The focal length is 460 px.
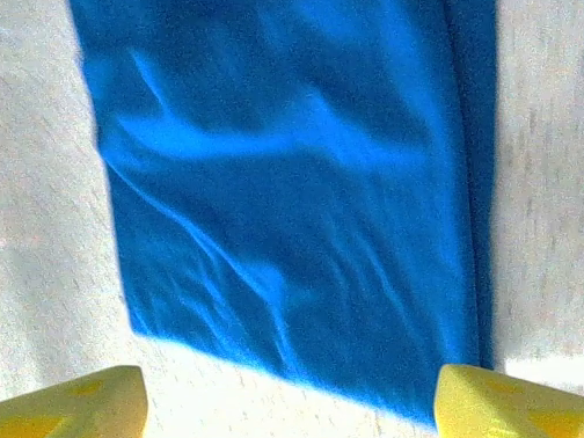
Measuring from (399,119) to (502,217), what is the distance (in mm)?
58

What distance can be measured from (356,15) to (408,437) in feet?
0.692

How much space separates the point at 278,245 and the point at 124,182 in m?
0.127

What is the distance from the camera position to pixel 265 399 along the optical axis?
295 millimetres

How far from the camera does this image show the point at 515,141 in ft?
0.583

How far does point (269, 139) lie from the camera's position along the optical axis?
234 millimetres

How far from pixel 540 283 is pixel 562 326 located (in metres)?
0.019

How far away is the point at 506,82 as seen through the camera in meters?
0.174

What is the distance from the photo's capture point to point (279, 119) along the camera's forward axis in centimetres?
22.8

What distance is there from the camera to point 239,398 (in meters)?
0.310

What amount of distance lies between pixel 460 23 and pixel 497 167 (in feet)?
0.191

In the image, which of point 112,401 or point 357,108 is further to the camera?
point 357,108

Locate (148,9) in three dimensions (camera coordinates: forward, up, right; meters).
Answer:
(0.260, 0.121, -0.083)

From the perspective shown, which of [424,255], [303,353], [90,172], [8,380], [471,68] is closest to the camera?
[471,68]

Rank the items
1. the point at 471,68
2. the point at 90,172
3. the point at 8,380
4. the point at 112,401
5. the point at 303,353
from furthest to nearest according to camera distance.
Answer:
the point at 8,380 > the point at 90,172 > the point at 303,353 > the point at 471,68 > the point at 112,401

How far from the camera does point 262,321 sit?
266 millimetres

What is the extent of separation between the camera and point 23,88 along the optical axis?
1.196ft

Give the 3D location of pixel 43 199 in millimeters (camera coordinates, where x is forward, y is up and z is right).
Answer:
(392, 17, -218)

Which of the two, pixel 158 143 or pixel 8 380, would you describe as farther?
pixel 8 380

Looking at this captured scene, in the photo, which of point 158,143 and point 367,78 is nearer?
point 367,78

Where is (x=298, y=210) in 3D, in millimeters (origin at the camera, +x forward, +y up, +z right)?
(237, 4, 3)

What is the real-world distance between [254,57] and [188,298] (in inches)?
6.32

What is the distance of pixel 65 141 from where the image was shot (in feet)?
1.151
